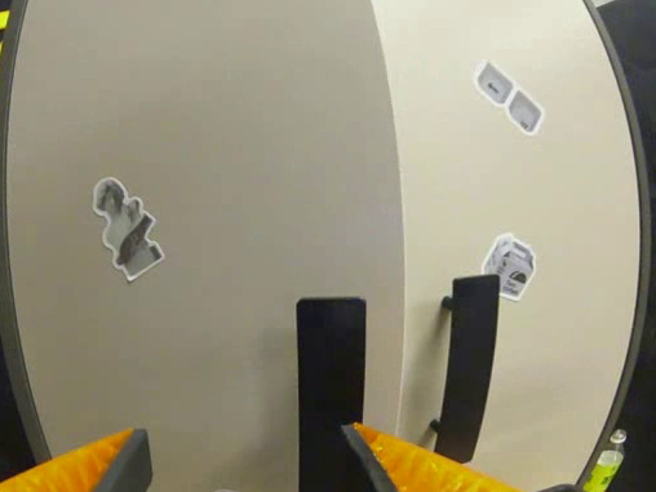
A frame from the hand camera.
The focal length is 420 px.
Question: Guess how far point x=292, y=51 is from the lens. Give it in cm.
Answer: Its depth is about 19.7 centimeters.

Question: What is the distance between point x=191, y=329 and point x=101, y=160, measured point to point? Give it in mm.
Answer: About 125 millimeters apart.

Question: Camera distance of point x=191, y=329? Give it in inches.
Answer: Looks like 8.3 inches.

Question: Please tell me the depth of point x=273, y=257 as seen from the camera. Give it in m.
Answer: The camera is 0.204 meters from point x=273, y=257.

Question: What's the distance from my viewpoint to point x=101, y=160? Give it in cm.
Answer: Somewhere near 21.1 centimeters.

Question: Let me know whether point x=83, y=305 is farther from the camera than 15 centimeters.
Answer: yes

